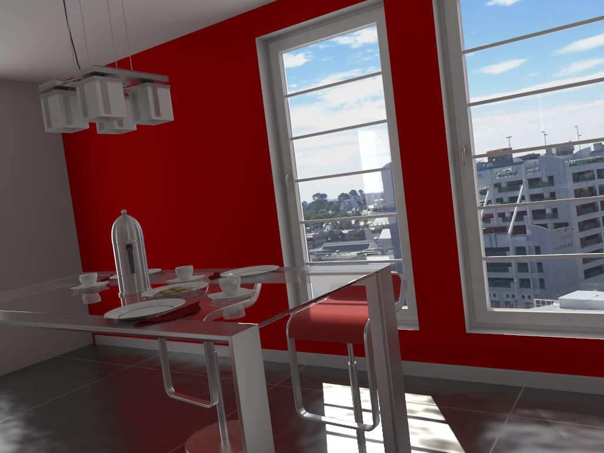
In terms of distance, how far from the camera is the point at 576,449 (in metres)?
2.30

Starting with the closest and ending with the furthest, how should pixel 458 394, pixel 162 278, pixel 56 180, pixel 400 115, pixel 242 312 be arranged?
1. pixel 242 312
2. pixel 162 278
3. pixel 458 394
4. pixel 400 115
5. pixel 56 180

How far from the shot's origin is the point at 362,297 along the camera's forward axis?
243 centimetres

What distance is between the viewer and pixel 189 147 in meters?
4.24

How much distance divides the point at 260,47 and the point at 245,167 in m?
0.88

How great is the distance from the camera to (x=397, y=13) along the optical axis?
316cm

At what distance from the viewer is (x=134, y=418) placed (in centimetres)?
325

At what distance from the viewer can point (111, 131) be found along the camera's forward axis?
6.46 ft

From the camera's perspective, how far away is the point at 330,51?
3.58 m

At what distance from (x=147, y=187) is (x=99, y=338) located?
5.65 ft

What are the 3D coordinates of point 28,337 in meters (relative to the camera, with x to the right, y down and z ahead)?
(-2.49, 1.01, 4.76)

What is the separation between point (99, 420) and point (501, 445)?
2.37 m

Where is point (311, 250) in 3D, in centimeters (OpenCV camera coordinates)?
(7, 18, 387)

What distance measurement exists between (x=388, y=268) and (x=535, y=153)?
1.71 meters

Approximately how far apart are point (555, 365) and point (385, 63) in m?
2.07

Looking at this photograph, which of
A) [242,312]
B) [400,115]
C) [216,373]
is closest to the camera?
[242,312]

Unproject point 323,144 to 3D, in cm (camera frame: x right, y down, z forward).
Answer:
(15, -58, 370)

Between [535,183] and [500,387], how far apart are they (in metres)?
1.20

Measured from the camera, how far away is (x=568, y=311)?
2.96 meters

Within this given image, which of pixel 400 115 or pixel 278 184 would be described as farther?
pixel 278 184

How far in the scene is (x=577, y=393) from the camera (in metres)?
2.85

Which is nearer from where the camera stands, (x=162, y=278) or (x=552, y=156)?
(x=162, y=278)

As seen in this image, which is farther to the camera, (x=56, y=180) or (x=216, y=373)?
(x=56, y=180)
